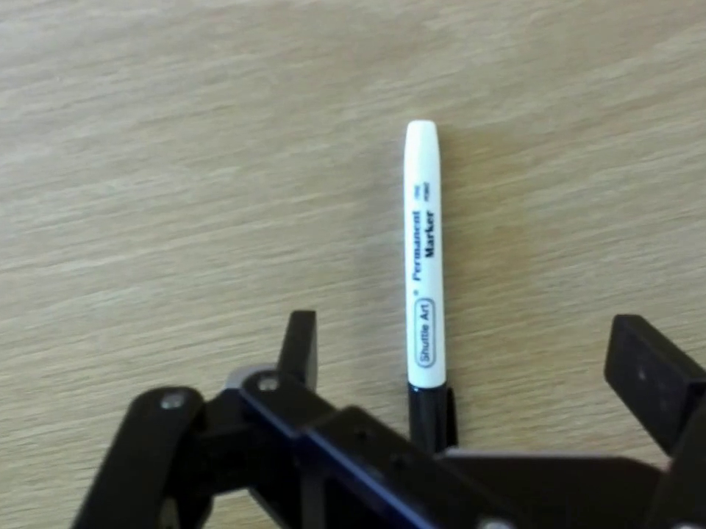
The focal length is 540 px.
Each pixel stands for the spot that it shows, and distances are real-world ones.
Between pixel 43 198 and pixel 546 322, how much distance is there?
17.0cm

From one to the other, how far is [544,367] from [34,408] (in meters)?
0.179

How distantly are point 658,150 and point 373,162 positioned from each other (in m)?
0.089

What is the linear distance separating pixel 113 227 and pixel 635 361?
6.38 inches

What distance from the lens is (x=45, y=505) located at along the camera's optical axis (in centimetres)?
20.3

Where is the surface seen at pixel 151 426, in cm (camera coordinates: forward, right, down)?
(10.0, -3.7, 3.0)

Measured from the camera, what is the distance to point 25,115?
170mm

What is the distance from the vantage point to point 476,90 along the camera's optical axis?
0.164 meters

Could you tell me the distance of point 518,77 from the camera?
0.163m

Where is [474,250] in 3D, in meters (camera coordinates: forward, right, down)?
(0.176, 0.040, -0.004)

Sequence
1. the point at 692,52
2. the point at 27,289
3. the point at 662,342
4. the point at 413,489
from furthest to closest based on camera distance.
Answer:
the point at 27,289, the point at 692,52, the point at 662,342, the point at 413,489

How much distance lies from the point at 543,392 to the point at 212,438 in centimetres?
12.3

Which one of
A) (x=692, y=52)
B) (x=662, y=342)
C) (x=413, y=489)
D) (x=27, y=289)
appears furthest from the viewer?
(x=27, y=289)

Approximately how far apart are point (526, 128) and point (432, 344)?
0.074m

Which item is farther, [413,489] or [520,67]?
[520,67]

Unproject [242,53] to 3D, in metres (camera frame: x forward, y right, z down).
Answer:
(0.163, -0.033, -0.064)

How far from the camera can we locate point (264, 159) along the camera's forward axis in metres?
0.171

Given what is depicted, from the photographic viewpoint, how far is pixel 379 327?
7.20 inches

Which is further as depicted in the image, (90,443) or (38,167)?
(90,443)

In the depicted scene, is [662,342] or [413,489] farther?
[662,342]

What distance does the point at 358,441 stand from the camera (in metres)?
0.090

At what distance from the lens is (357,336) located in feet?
0.603

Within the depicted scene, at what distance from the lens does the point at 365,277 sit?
7.04 inches
